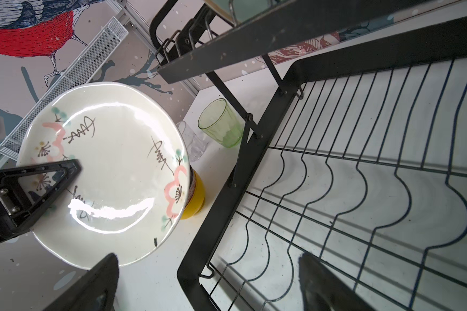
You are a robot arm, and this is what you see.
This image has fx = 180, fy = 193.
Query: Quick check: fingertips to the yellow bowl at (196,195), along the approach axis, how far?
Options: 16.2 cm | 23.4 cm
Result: 23.4 cm
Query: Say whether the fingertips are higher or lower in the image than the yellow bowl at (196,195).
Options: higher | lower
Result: lower
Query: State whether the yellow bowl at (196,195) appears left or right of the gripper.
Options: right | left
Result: left
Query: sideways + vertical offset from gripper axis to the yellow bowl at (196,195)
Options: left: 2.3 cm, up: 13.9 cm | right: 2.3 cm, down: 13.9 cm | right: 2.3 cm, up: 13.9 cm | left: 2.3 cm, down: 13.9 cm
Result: left: 2.3 cm, down: 13.9 cm
